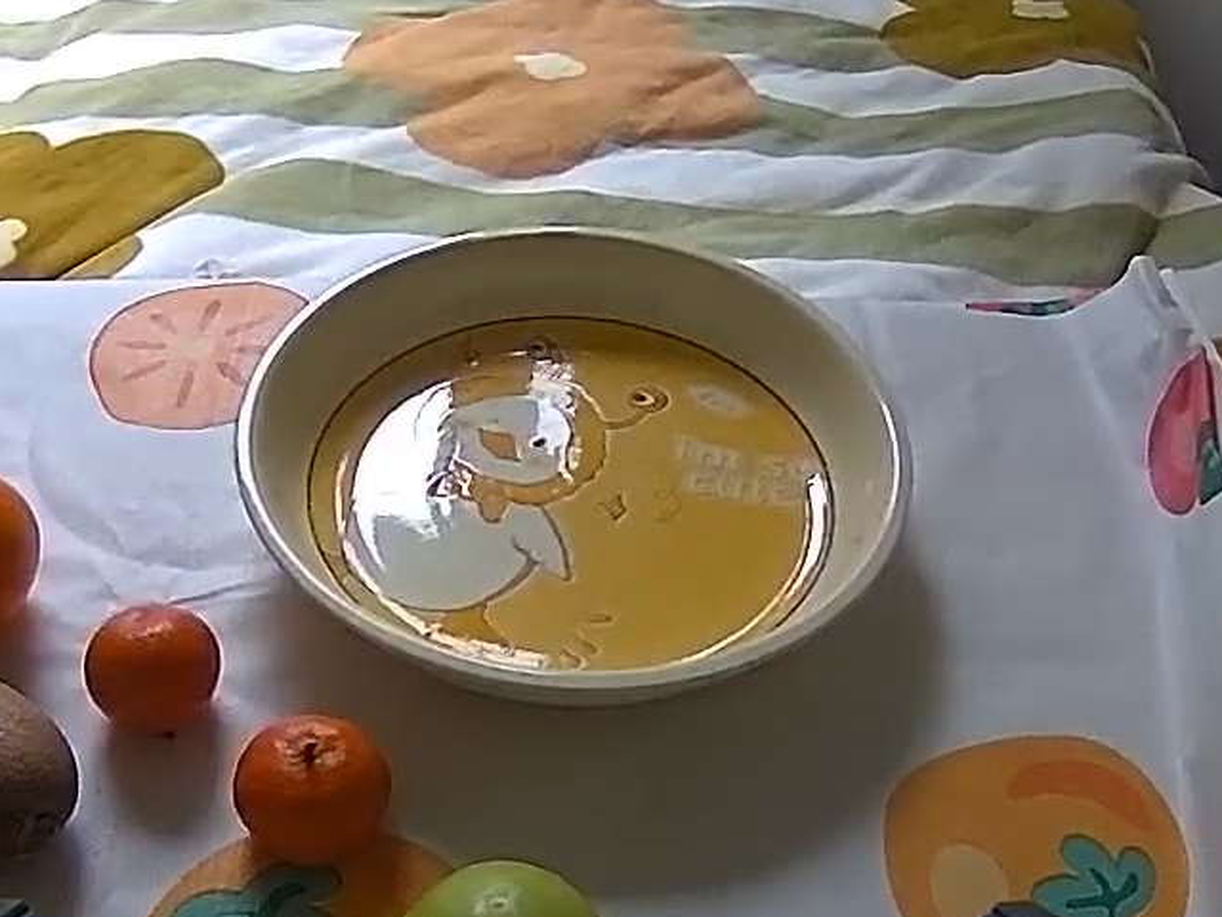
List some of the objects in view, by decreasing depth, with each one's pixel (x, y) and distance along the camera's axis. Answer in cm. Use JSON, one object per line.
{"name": "orange fruit", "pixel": [186, 358], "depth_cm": 48.5}
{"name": "yellow bowl", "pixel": [547, 465], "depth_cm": 44.4}
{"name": "orange fruit", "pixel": [151, 667], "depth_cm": 36.5}
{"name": "orange fruit", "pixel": [312, 789], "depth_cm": 34.0}

